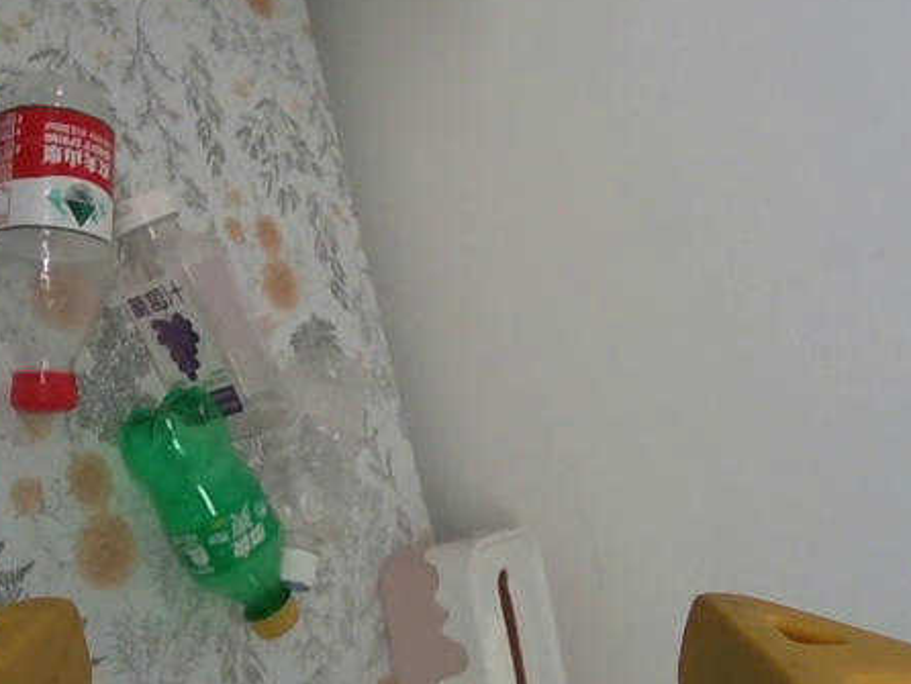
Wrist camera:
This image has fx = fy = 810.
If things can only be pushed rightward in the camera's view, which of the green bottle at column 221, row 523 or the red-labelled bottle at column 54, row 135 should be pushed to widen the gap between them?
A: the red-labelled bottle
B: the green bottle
B
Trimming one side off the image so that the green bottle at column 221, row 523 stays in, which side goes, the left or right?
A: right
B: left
A
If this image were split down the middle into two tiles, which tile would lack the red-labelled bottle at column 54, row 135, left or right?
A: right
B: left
A
